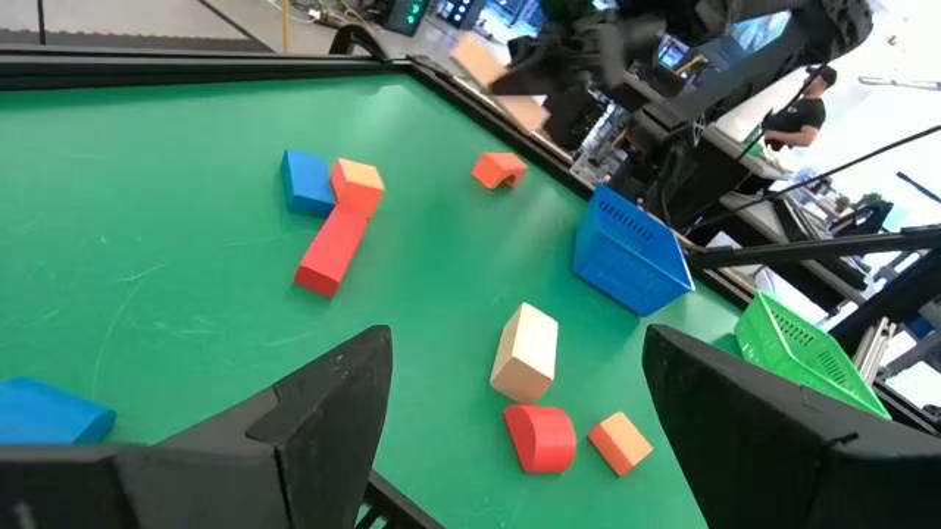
**Question:** To center the gripper on the blue bar block at pixel (x=309, y=191), go left or right?
**Answer:** left

**Question:** How far must I translate sideways so my jaws align with the small red block at pixel (x=540, y=426)? Round it.
**Answer:** 1 inch right

**Question:** Straight-line distance, gripper fingertips to the salmon-pink block at pixel (x=502, y=168)? Round it.
**Answer:** 17 inches

**Question:** Going 2.1 inches along the direction the fingers point: short of the small red block at pixel (x=540, y=426) still? Write 1 for yes and 0 for no.
**Answer:** 1

**Question:** distance camera the blue bar block at pixel (x=309, y=191)
Round it.
**Answer:** 13 inches

